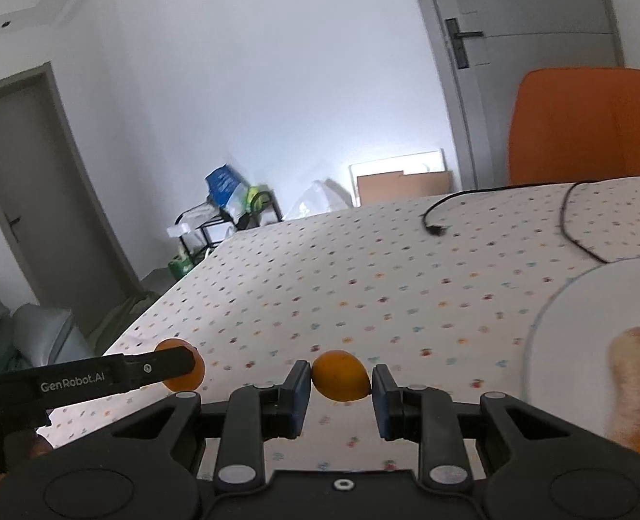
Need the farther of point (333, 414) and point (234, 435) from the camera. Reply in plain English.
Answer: Point (333, 414), by depth.
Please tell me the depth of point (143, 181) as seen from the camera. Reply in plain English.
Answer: The depth is 229.7 centimetres.
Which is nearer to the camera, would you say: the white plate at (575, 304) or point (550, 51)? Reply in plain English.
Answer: The nearer one is the white plate at (575, 304).
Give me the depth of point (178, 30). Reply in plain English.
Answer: Maybe 165.5 centimetres.
